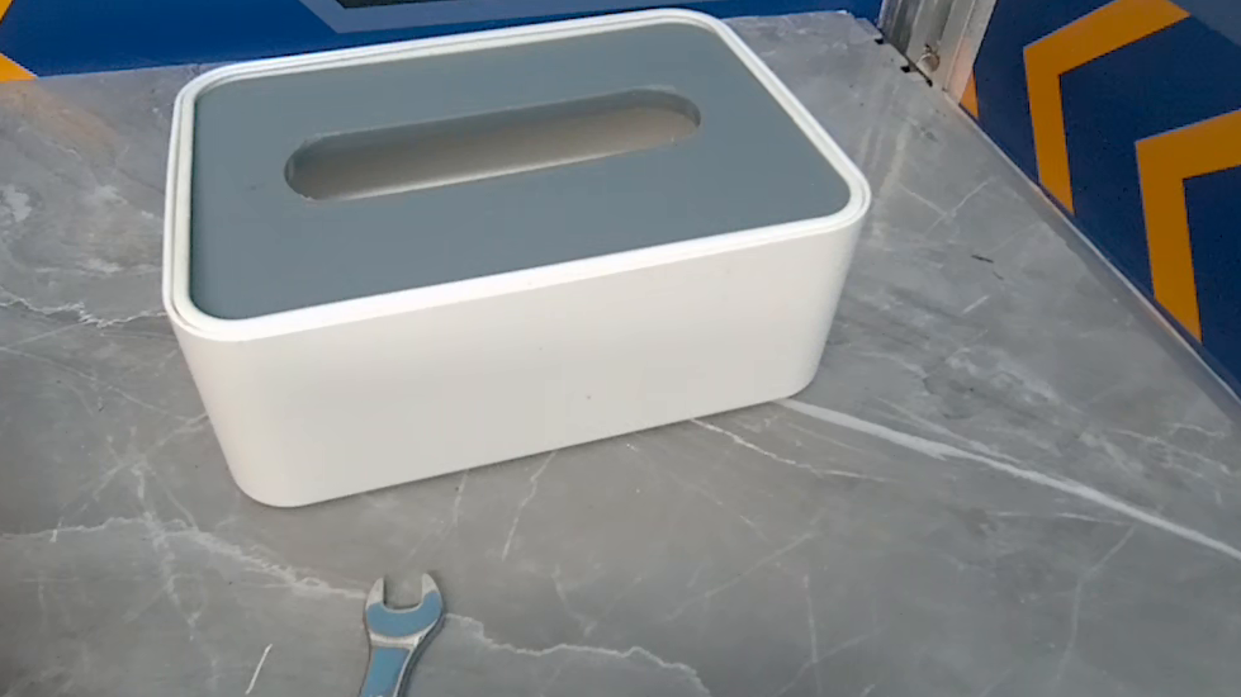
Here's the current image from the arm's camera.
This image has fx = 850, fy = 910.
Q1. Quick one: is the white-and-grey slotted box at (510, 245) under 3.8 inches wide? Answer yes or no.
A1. No.

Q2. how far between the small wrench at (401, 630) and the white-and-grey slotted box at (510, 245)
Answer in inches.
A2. About 3.5 inches.

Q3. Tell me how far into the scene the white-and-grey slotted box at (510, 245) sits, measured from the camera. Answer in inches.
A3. About 8.2 inches.

